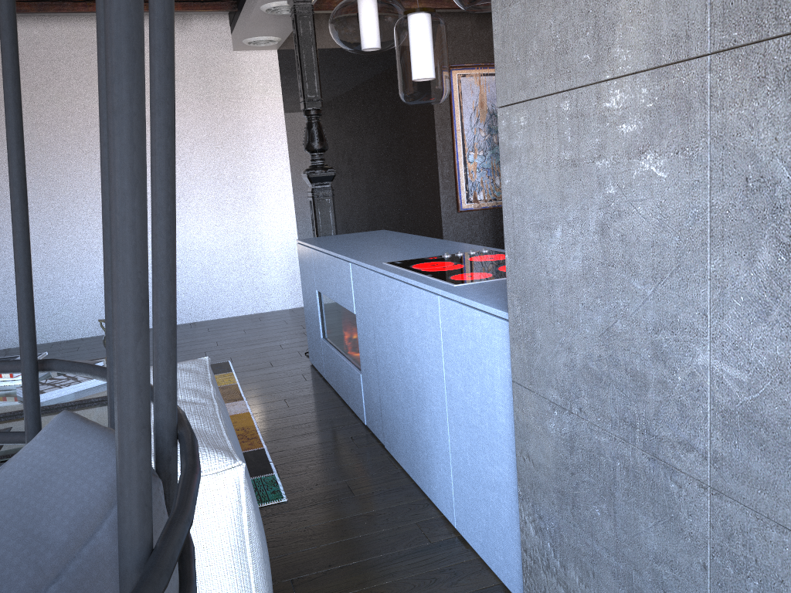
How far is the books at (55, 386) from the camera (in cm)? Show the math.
Opposite edges: (18, 401), (96, 379)
True size ≈ 35.5 cm
Size in pixels = √((96 − 18)² + (401 − 379)²) = 81 px
Focal length ≈ 690 px
Distance from the camera = focal length × true size ÷ size in pixels = 690 × 35.5 ÷ 81 = 302.4 cm
